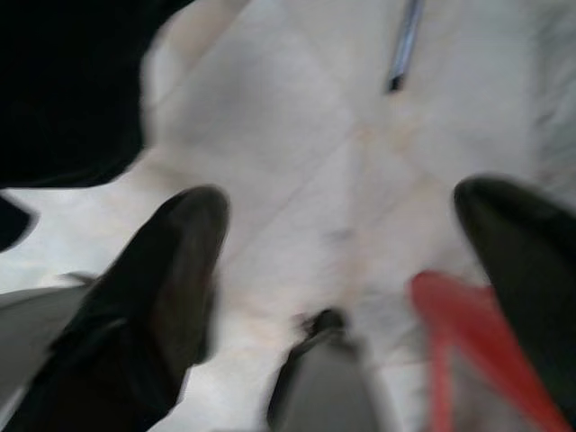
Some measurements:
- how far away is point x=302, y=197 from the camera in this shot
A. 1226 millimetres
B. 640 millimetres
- B.
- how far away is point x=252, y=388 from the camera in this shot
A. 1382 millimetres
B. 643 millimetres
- B.
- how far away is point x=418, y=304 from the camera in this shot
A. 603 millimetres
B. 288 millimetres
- A.
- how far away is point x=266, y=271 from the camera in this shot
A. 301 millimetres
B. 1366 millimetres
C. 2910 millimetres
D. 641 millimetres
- D.
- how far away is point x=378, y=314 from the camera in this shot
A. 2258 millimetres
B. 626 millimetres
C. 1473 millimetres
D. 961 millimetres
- B.
